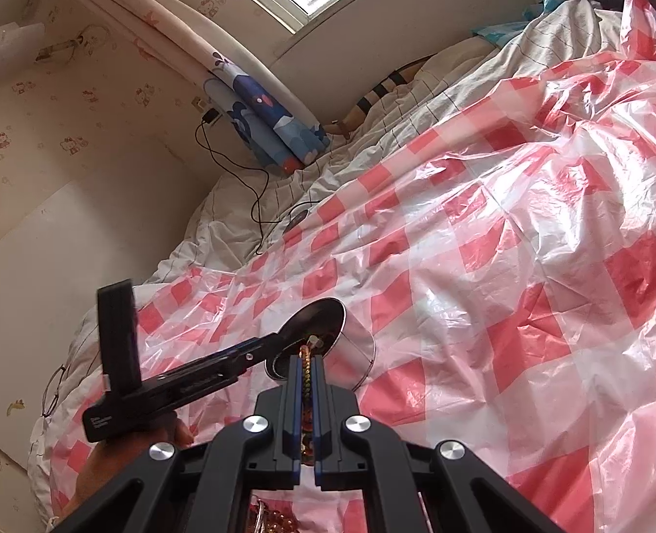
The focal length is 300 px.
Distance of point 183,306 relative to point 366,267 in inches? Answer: 17.2 inches
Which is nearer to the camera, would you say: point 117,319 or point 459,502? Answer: point 459,502
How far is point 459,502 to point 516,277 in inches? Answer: 7.2 inches
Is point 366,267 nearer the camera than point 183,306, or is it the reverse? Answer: point 366,267
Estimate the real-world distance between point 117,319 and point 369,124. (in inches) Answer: 33.1 inches
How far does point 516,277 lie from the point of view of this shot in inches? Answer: 7.3 inches
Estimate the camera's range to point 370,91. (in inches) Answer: 36.0 inches
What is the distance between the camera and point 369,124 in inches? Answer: 32.2 inches
